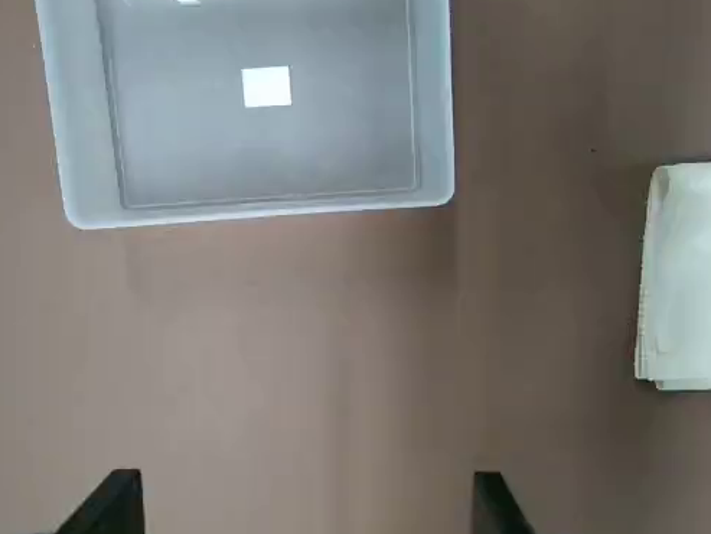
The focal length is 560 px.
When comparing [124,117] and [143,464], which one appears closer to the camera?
[124,117]

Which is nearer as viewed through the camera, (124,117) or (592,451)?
(124,117)

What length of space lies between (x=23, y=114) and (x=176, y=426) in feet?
1.134

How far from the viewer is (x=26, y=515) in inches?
22.89

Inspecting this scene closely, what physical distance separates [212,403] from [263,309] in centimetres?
11.5

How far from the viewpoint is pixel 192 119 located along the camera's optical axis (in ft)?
1.810

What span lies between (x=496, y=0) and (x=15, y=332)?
0.583m

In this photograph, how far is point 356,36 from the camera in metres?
0.552

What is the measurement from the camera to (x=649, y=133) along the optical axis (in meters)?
0.576

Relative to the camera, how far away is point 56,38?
0.464 m

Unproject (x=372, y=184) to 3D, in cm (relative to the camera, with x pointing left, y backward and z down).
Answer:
(-1.7, -56.9, -8.3)

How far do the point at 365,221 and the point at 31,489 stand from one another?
1.510 feet

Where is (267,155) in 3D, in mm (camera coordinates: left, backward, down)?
(87, -560, -110)

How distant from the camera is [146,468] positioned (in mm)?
583

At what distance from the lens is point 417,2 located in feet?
1.783

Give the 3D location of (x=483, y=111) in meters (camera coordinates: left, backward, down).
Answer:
(-0.126, -0.565, -0.153)

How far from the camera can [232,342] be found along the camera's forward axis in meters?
0.575

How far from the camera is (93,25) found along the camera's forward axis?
0.525 meters

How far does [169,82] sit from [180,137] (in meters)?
0.052

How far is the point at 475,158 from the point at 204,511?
0.472 meters
